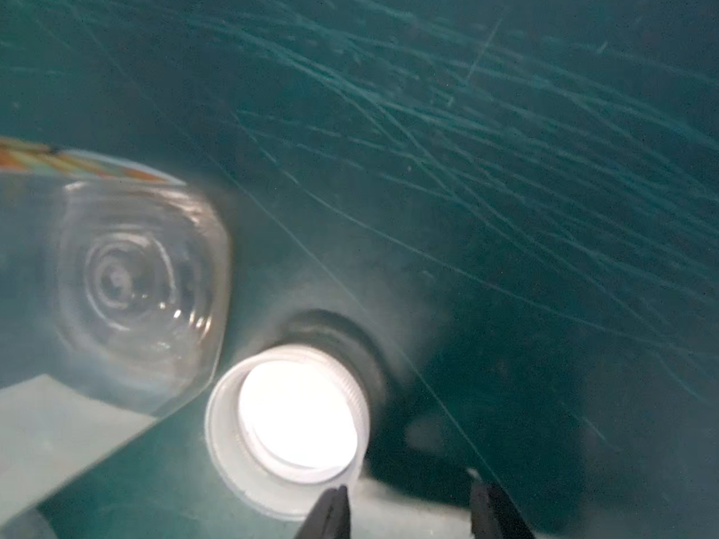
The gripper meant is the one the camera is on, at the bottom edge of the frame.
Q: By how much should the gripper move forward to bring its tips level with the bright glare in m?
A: 0.018 m
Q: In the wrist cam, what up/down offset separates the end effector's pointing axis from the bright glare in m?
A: up: 0.013 m
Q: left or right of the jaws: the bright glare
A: left
